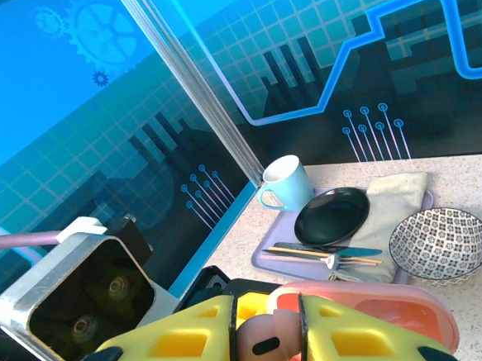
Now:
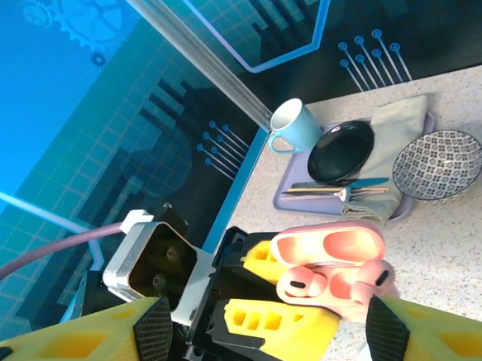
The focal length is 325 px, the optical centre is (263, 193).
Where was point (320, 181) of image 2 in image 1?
[306, 243]
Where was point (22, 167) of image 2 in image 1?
out of view
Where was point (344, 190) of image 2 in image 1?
[332, 256]
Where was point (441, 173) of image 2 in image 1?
[439, 254]
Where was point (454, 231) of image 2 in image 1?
hidden
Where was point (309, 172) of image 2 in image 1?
[296, 232]
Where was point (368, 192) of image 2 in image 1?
[358, 263]
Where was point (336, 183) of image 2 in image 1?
[324, 249]
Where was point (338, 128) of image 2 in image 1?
[333, 192]
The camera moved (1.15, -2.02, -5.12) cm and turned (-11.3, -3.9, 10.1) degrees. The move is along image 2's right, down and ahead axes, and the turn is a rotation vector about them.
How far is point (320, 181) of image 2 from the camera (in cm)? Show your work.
Match in image 1: (306, 243)
Lens distortion: small
With the camera's turn undone = (306, 243) rotated by (11.3, 3.9, -10.1) degrees = (331, 169)
Shift in y = 169 - 181 = -12 px
Pixels from centre = 169 - 193 = -24 px
Depth = (focal length · move down - pixels from centre · move ahead) / shift = (325 · (-2.02) - (-24) · (-5.12)) / (-12) = (-656.5 - 122.88) / (-12) = -779.38 / (-12) = 64.9 cm
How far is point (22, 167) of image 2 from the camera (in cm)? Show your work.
Match in image 1: out of view, so can't triangulate
Estimated depth ≈ 59.8 cm
